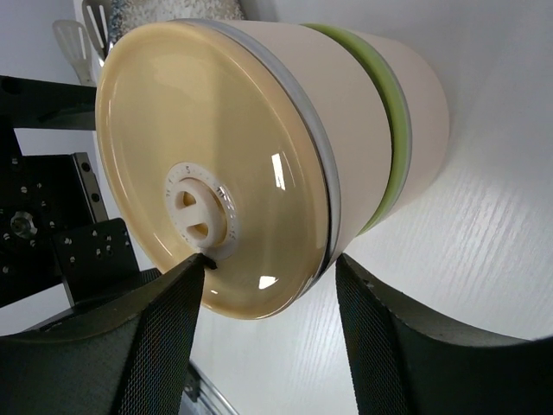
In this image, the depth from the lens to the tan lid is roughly 4.4 in.
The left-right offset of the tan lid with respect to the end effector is 0.7 in left.
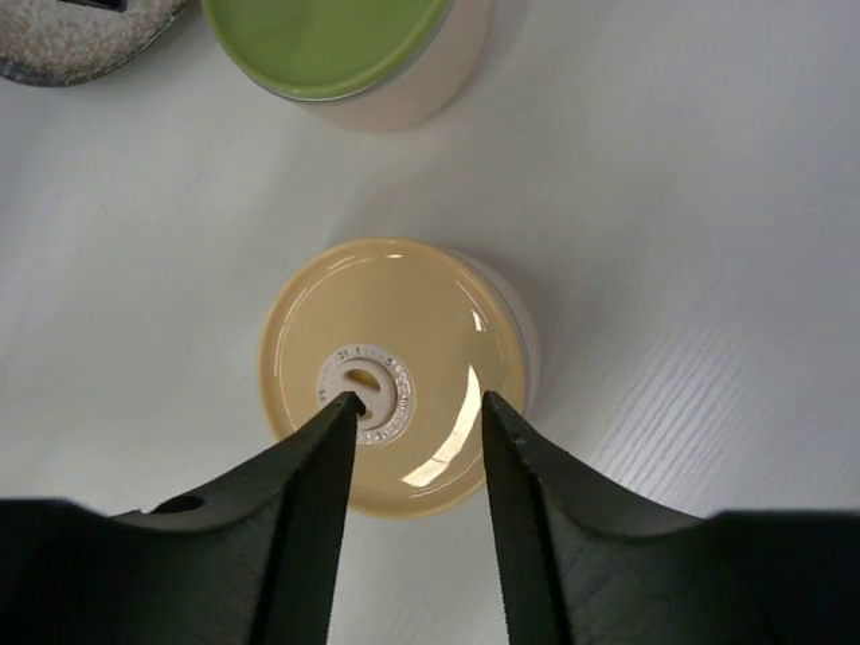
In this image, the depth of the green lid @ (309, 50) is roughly 8.2 in.
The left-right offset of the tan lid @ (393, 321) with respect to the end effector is 0.4 in left.
